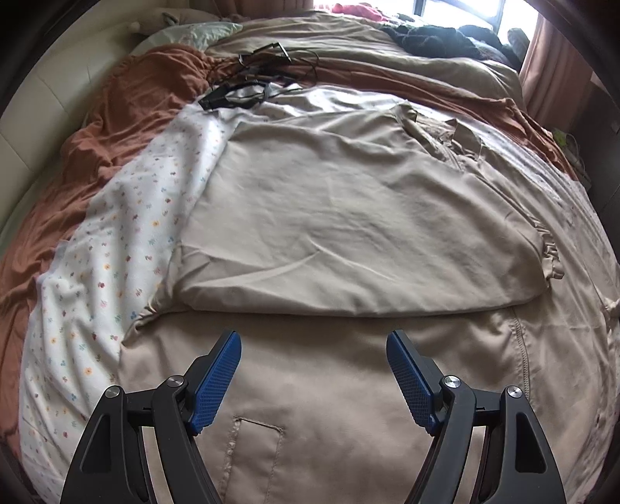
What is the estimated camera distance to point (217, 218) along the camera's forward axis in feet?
0.693

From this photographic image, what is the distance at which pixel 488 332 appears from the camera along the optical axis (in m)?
0.162

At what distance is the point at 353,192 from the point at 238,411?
23.1 cm

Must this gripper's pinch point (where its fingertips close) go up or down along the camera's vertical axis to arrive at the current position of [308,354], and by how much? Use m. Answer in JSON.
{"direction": "down", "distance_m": 0.026}

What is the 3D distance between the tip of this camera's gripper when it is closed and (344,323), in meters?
0.050

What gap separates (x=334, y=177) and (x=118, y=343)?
279 mm

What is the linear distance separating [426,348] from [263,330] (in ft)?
0.410

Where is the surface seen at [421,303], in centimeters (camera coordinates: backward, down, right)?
(-17.8, 2.8, 9.0)

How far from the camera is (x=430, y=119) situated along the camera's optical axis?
0.378 metres

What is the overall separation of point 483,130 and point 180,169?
0.652 m

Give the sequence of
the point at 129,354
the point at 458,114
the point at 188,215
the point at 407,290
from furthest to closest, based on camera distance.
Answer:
the point at 458,114
the point at 188,215
the point at 407,290
the point at 129,354

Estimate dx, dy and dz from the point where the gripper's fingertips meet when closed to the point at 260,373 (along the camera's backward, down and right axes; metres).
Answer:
(-0.019, 0.036, -0.034)

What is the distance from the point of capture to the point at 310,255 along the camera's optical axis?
0.200 metres

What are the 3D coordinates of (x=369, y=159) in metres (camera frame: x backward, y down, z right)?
(-0.279, -0.142, 0.077)

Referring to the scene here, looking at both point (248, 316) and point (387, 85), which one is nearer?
point (248, 316)

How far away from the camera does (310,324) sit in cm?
17.3

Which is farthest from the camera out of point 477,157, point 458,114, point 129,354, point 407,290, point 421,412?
point 458,114

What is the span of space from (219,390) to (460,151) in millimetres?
452

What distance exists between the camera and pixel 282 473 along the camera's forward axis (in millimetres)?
104

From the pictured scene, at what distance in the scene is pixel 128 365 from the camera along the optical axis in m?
0.126

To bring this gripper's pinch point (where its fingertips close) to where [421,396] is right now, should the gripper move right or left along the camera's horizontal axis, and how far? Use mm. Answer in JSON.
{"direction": "right", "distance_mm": 40}

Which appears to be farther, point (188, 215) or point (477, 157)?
point (477, 157)

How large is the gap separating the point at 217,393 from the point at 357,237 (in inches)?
6.80

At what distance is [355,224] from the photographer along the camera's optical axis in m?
0.221

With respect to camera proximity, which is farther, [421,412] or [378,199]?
[378,199]

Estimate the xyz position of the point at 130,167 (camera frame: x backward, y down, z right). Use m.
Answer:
(-0.280, -0.165, -0.294)

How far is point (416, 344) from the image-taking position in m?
0.163
